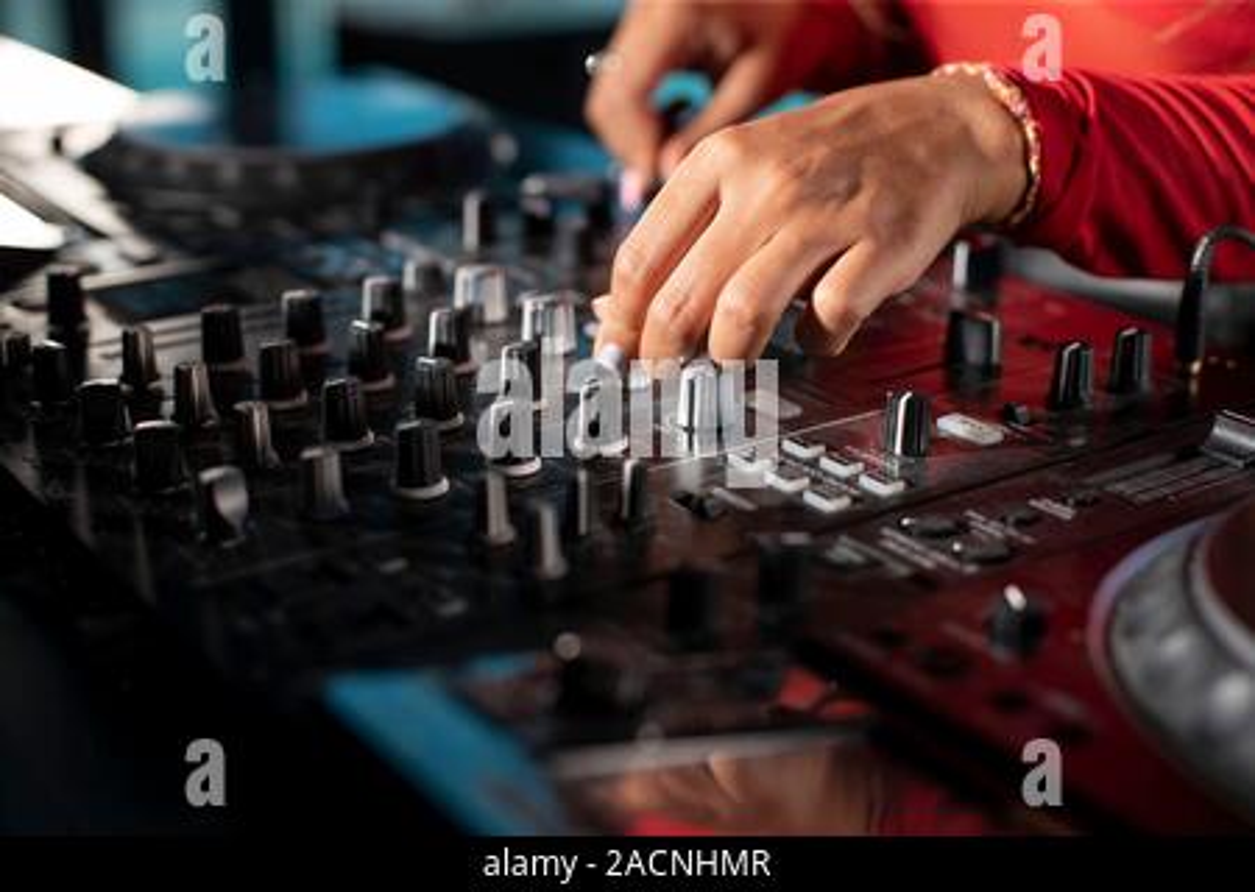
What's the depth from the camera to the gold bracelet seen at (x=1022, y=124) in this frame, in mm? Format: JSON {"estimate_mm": 788}
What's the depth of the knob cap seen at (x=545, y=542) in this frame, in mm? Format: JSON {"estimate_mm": 649}
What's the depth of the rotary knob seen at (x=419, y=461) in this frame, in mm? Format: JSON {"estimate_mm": 697}
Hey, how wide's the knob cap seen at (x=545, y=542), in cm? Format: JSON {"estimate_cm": 0.8}
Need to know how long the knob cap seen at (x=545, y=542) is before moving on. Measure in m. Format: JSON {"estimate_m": 0.020}
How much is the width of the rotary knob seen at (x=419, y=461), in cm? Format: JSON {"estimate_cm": 1.2}
